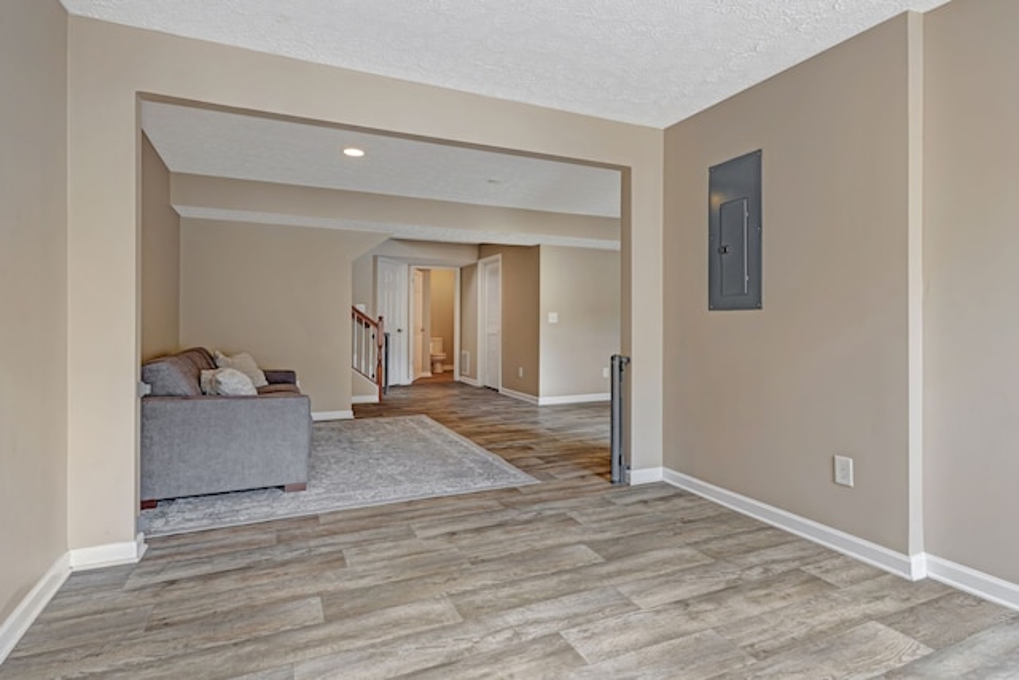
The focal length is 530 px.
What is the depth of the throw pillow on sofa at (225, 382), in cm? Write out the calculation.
Edges: (200, 386), (255, 386)
True size ≈ 35.6 cm
Size in pixels = 255 - 200 = 55 px
Depth = focal length * true size / size in pixels = 530 * 35.6 / 55 = 343.1 cm
